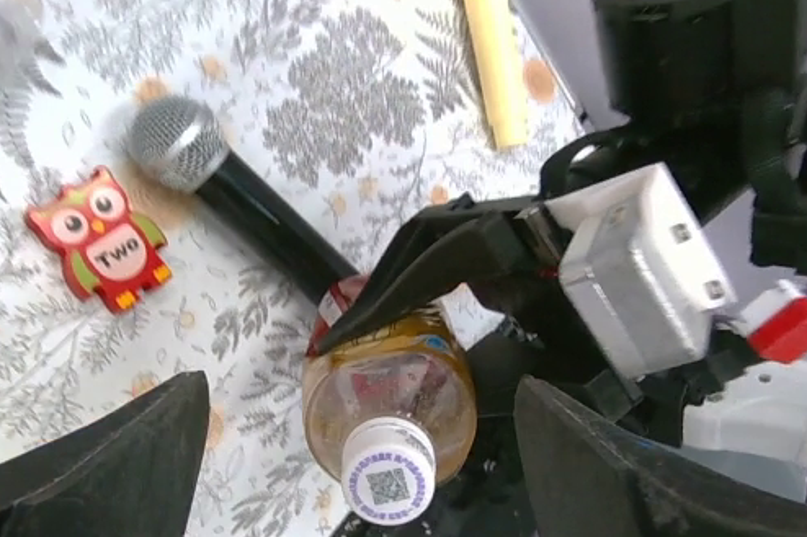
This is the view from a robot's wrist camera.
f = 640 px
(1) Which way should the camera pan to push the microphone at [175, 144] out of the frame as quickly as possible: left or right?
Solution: right
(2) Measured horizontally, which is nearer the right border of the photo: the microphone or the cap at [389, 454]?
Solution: the cap
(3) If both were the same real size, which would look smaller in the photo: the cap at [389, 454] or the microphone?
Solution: the microphone
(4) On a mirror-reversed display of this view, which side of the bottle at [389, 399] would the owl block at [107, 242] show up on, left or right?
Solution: right
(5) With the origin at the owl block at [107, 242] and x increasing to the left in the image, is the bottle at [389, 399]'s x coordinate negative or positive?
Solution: negative
